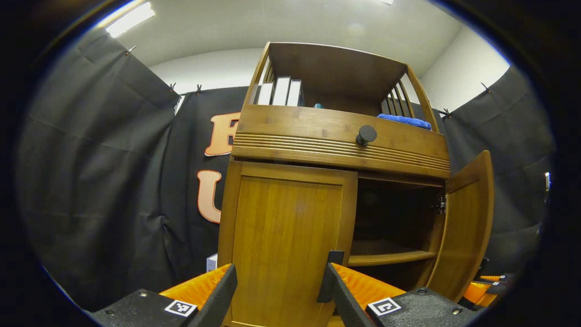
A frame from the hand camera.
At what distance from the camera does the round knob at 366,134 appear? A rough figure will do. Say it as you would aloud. Thirteen inches.
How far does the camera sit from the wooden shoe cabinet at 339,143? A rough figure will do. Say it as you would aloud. Fifteen inches.
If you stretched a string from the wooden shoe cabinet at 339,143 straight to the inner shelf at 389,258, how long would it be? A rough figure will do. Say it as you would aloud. Thirteen inches.
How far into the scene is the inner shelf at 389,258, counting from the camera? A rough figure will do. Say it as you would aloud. Thirteen inches.
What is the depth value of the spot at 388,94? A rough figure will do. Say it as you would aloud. Thirty inches.
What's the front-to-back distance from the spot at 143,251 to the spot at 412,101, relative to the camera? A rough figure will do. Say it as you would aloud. Ten inches.
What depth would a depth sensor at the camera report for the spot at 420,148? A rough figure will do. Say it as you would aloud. Fourteen inches.
